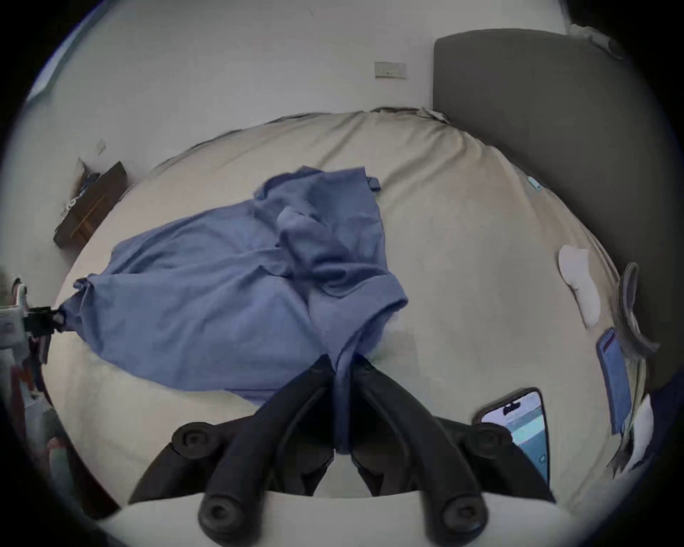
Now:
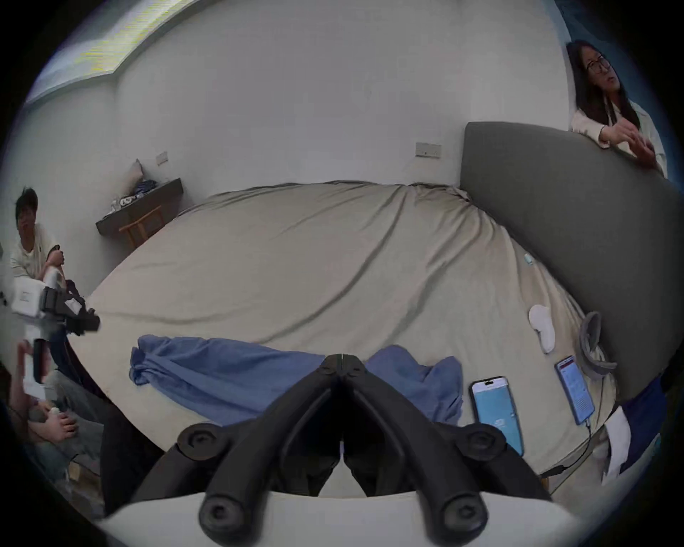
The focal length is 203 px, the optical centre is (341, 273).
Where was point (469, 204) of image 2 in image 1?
[447, 125]
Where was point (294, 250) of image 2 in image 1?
[204, 200]
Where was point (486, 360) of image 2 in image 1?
[508, 353]
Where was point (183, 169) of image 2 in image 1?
[123, 152]
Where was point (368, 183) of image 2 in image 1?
[320, 114]
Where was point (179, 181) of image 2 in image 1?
[119, 164]
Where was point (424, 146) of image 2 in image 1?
[384, 66]
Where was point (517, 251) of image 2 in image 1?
[519, 175]
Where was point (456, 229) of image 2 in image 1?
[433, 144]
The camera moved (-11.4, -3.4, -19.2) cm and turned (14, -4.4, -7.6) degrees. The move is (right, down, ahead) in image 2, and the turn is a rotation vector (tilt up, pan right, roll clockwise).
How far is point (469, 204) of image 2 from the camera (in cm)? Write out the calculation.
In image 1: (447, 125)
Lens distortion: too large to triangulate
Depth ~ 97.5 cm
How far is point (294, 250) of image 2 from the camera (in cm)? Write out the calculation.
In image 1: (204, 200)
Lens distortion: too large to triangulate
Depth ~ 61.8 cm
